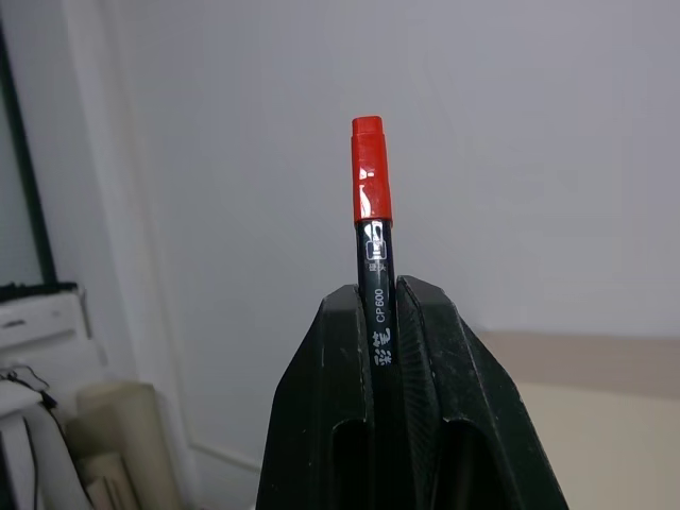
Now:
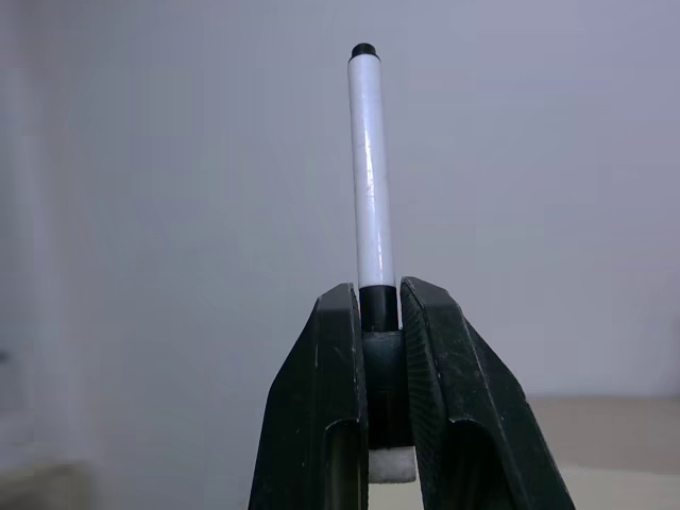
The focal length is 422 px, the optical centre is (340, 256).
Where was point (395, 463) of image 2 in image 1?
moved
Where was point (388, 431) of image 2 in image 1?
on the gripper
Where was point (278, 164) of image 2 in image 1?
[351, 86]
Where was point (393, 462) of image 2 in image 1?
moved
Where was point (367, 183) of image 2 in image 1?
moved
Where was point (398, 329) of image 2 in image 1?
on the gripper
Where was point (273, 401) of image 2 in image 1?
on the gripper
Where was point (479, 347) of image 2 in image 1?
on the gripper
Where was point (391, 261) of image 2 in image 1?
moved
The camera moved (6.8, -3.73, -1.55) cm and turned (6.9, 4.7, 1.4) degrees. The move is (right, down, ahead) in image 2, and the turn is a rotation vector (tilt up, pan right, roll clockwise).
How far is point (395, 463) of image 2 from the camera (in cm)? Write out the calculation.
Same point in image 1: it moved, so can't triangulate
Estimated depth ≈ 7.7 cm
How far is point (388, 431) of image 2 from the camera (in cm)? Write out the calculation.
Same point in image 1: it moves with the camera, so can't triangulate
Estimated depth ≈ 7.8 cm
